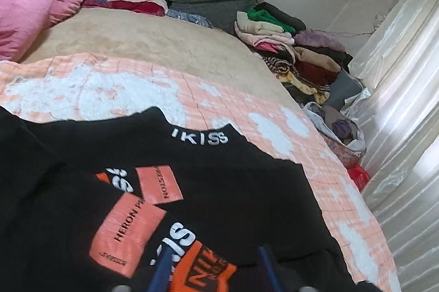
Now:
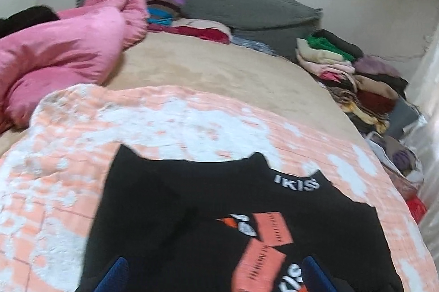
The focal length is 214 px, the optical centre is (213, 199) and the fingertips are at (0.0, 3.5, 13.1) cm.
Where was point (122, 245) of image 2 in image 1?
out of view
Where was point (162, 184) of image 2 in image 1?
[28, 138]
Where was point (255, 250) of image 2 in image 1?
[127, 206]
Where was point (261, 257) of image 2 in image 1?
[132, 214]
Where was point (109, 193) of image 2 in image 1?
out of view
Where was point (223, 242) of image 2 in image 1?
[88, 198]
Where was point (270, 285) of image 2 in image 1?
[141, 248]
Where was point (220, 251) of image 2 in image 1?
[83, 209]
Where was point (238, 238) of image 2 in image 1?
[108, 193]
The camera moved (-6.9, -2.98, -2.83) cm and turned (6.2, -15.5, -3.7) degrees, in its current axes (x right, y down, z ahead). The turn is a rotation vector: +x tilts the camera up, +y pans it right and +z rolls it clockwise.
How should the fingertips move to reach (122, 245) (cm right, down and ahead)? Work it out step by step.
In image 1: out of view, so can't triangulate
Estimated depth ≈ 18.0 cm
Right of the camera ≈ -8.3 cm
Down from the camera ≈ 4.3 cm
From the fingertips = (right, down, depth) − fingertips = (-8.3, 4.3, 18.0) − (0.0, 3.5, 13.1) = (-8.3, 0.8, 4.9) cm
Between the fingers? no
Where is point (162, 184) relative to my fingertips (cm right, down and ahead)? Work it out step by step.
In image 1: (28, 138)
Lens distortion: too large to triangulate
Estimated depth ≈ 23.5 cm
Right of the camera ≈ -5.8 cm
Down from the camera ≈ -1.7 cm
From the fingertips = (right, down, depth) − fingertips = (-5.8, -1.7, 23.5) − (0.0, 3.5, 13.1) = (-5.8, -5.2, 10.4) cm
Between the fingers? no
